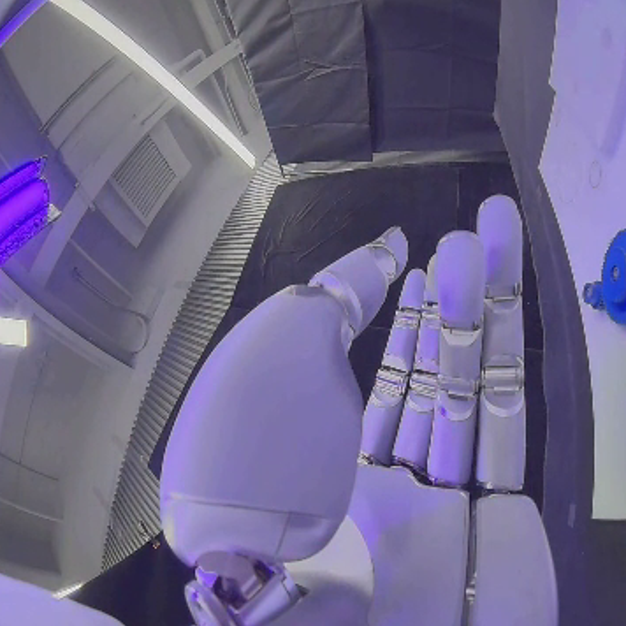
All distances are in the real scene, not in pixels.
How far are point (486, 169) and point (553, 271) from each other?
97.4 centimetres

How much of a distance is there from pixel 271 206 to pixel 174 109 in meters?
1.259

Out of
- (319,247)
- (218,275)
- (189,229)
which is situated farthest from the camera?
(189,229)

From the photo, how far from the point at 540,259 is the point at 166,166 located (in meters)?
2.145

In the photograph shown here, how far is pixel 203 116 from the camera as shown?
127.6 cm

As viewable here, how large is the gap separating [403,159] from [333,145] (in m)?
0.382

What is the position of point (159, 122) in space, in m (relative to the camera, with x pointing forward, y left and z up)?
(1.452, 1.219, 1.171)

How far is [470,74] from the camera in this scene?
70.0 cm

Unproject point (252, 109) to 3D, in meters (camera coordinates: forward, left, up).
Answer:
(2.344, 0.734, 1.839)

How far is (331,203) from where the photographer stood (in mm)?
1163

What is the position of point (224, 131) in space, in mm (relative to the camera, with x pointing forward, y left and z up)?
(1426, 630, 992)

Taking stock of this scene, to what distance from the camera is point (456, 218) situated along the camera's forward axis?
0.835 meters

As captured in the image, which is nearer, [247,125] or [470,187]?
[470,187]

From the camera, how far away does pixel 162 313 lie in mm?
1359

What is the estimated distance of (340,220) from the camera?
1.078m

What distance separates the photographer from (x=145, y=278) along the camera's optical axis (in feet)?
4.695

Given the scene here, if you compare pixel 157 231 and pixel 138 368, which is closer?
pixel 138 368

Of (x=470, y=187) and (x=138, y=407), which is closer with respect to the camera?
(x=470, y=187)

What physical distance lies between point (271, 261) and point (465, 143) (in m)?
1.089

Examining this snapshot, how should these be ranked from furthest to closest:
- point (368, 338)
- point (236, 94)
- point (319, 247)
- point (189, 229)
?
point (236, 94) > point (189, 229) > point (319, 247) > point (368, 338)

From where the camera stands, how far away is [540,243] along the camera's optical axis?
10.07 inches

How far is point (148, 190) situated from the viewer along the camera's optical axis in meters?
1.471

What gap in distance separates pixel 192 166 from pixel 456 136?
6.442 feet
